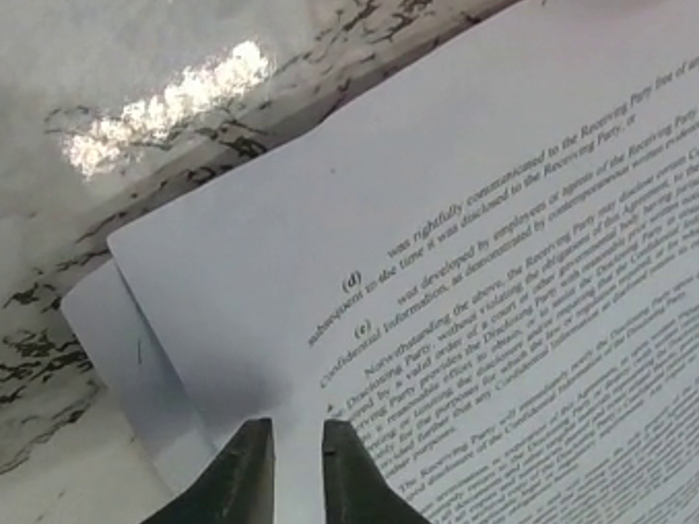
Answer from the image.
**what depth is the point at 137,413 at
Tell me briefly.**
5.9 inches.

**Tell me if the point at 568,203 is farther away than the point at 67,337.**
Yes

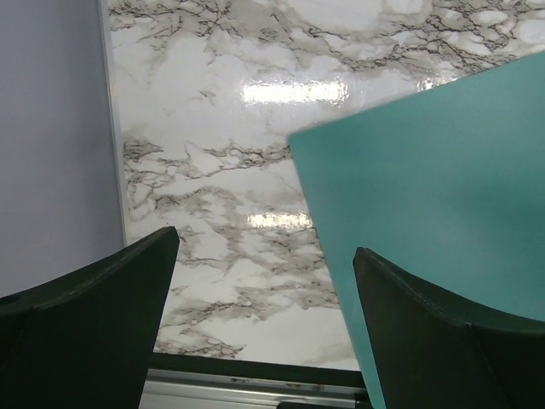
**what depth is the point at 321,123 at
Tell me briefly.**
11.4 inches.

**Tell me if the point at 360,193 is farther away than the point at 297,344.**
No

